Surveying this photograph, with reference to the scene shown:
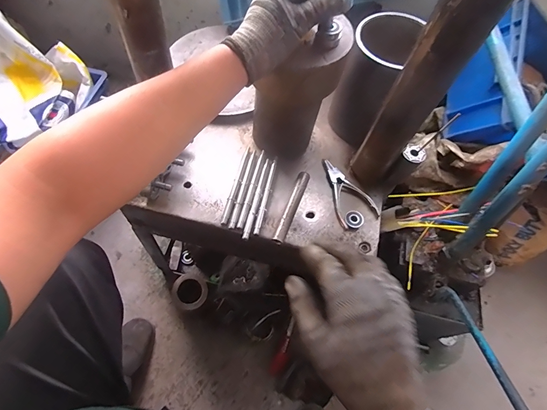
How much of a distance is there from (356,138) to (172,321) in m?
0.658

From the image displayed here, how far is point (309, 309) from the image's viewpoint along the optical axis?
0.308m

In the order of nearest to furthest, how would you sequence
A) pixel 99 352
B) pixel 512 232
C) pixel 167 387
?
pixel 99 352, pixel 167 387, pixel 512 232

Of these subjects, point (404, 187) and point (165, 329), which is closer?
point (404, 187)

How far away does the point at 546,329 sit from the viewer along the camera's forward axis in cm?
100.3

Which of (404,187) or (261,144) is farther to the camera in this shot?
(404,187)

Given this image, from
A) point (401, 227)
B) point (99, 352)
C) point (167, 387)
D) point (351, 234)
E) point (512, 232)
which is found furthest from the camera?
point (512, 232)

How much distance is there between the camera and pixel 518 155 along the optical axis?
0.524 meters

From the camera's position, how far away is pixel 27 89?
864 millimetres

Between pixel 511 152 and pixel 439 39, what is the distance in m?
0.241

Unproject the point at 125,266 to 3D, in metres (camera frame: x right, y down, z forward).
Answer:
(-0.432, 0.180, 0.944)

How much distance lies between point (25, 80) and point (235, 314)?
0.856 metres

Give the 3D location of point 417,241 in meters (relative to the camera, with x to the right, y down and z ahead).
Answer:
(0.275, 0.070, 0.677)

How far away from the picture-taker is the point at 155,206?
0.570 m

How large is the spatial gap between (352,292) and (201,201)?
0.360 metres

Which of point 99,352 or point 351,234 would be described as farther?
point 351,234

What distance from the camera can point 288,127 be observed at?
0.605 meters

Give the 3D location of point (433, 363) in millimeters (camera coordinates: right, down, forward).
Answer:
(414, 416, 921)

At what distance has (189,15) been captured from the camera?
1.070 metres

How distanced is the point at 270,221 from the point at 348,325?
0.311 m

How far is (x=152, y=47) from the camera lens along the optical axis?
48.2 centimetres

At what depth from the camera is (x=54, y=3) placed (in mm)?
1080
